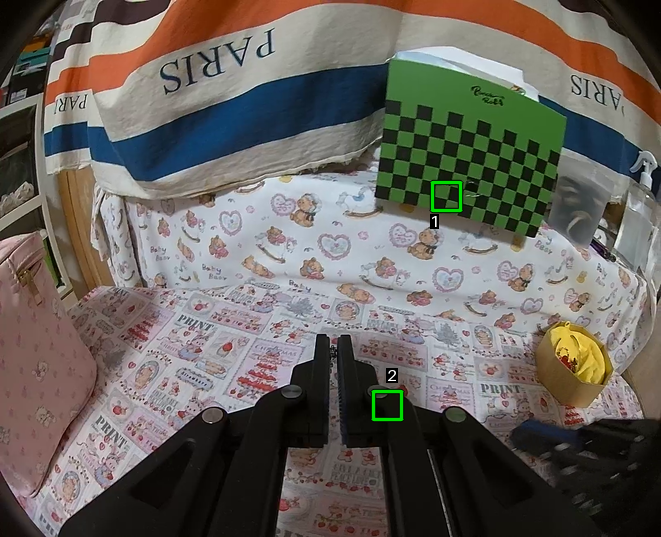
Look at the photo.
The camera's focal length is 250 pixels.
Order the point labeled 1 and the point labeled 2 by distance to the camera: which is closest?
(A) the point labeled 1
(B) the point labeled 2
B
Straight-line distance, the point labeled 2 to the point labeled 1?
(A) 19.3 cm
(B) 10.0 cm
A
